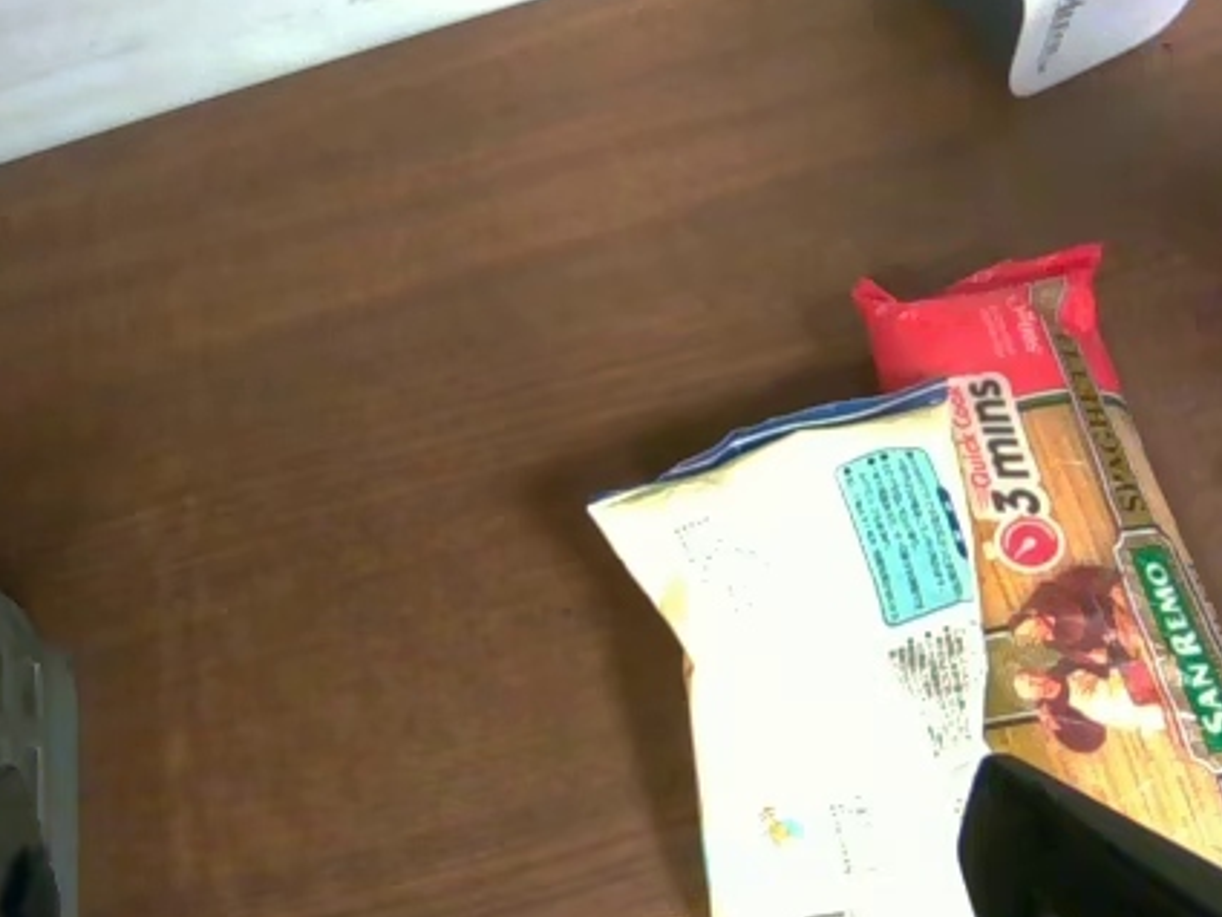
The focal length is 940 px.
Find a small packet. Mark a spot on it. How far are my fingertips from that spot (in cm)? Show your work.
Where the fingertips would meet: at (497, 815), depth ≈ 9.5 cm
Small packet: at (788, 543), depth ≈ 32.5 cm
Ahead = object depth − fingertip depth = 32.5 − 9.5 = 23.0 cm
Right of the fingertips ≈ 9.8 cm
Down from the fingertips ≈ -1.3 cm
Total distance = √(ahead² + right² + down²) = √(23.0² + 9.8² + (-1.3)²) = 25.0 cm
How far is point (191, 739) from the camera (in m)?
0.375
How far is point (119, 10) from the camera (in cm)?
44.5
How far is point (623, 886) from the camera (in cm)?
33.2
